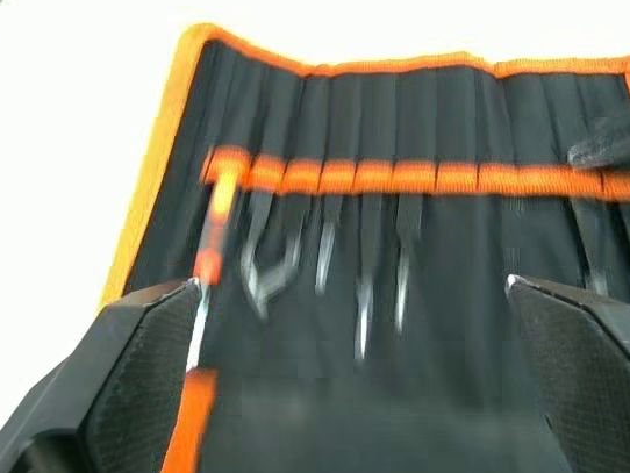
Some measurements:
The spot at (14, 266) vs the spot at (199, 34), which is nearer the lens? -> the spot at (14, 266)
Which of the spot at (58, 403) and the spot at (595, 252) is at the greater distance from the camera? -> the spot at (595, 252)
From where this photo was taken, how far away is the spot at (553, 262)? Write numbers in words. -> seventeen centimetres
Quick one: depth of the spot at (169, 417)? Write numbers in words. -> eight centimetres
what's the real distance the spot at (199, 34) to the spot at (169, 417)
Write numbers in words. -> nineteen centimetres
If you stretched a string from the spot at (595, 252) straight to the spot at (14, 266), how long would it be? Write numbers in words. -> twenty-three centimetres
